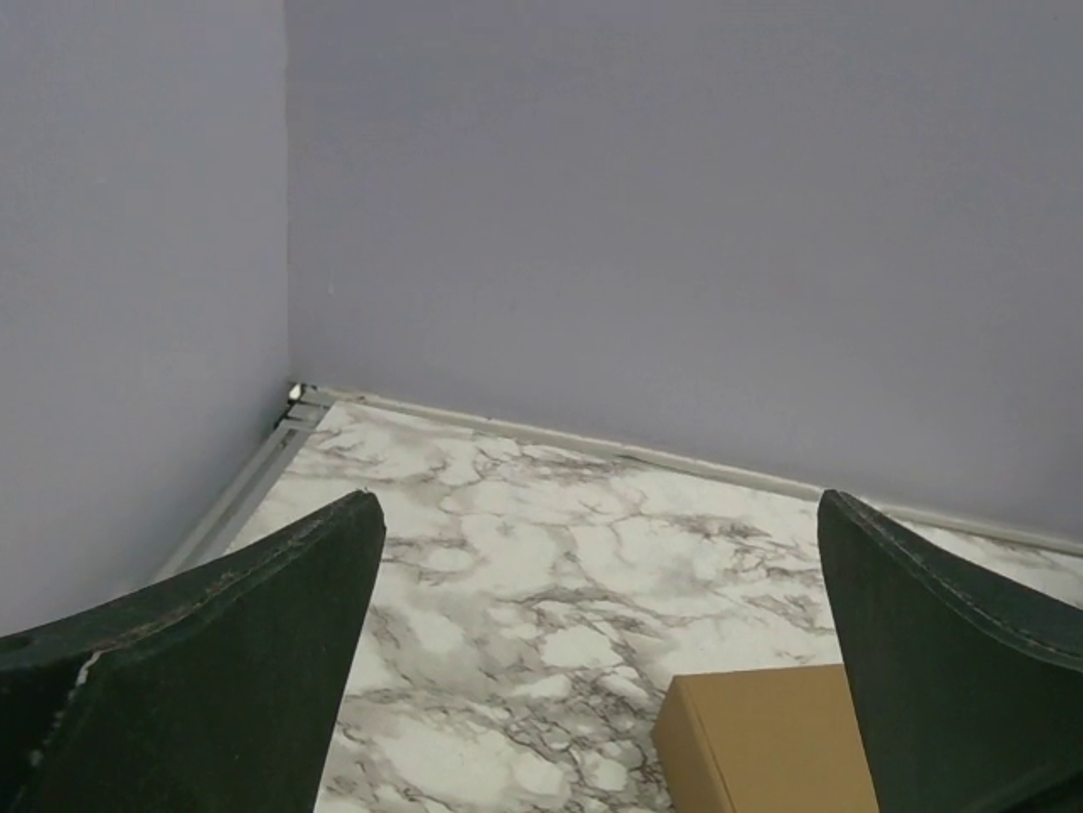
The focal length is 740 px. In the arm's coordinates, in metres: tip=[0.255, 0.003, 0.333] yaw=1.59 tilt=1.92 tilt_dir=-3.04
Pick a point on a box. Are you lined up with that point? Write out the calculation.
Box: at (758, 735)
Going straight down, the gripper lands: below the picture
Offset right in the picture ≈ 0.148 m
Offset up in the picture ≈ 0.158 m
Picture right, in the arm's axes = (cos(yaw), sin(yaw)) = (cos(1.59), sin(1.59)) = (-0.019, 1.000)
Picture up, in the arm's axes = (-sin(yaw), cos(yaw)) = (-1.000, -0.019)
Move = offset right × picture right + offset up × picture up = 0.148 × (-0.019, 1.000) + 0.158 × (-1.000, -0.019) = (-0.161, 0.145) m
Goal = tip + move = (0.255, 0.003) + (-0.161, 0.145) = (0.094, 0.148) m
Length of the move = √((-0.161)² + 0.145²) = 0.217 m
Lined up (within 0.02 m)? 0.217 ≥ 0.02, so no
